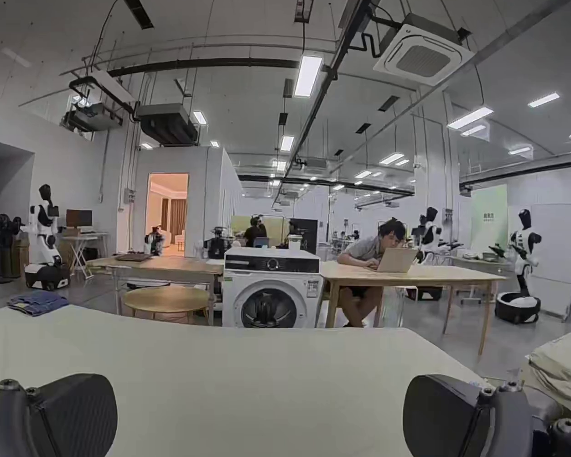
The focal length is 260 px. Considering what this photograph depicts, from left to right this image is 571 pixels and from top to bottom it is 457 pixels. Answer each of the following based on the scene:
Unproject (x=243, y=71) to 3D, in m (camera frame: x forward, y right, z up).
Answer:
(6.065, -1.001, 4.194)

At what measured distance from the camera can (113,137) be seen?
5266 millimetres

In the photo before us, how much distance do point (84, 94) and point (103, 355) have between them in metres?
5.750

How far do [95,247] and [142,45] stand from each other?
187.93 inches

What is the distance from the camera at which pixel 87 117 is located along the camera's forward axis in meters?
4.256

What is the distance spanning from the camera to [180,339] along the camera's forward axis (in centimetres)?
86.4

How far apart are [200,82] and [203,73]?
47.2 cm

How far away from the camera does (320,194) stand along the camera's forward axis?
326.85 inches

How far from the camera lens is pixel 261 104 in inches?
294.85

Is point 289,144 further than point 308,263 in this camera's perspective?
Yes

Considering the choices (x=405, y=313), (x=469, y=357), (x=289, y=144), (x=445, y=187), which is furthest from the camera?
(x=289, y=144)

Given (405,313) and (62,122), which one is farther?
(62,122)

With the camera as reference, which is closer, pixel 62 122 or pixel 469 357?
pixel 469 357

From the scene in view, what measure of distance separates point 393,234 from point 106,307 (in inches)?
125.87

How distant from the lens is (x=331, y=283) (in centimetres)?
158.3

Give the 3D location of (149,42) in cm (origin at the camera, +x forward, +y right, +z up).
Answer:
(436.0, -289.0, 431.6)

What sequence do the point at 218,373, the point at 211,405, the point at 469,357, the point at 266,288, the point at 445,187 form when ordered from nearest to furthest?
the point at 211,405 → the point at 218,373 → the point at 266,288 → the point at 469,357 → the point at 445,187

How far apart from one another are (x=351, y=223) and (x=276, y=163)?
10.400ft

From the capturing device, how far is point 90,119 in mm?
4314

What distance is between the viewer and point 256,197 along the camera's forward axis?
27.011 feet

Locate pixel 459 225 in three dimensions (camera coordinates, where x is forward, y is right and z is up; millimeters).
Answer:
(5994, 4638, 166)

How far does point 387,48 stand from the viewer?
8.414ft

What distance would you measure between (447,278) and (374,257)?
2.229ft
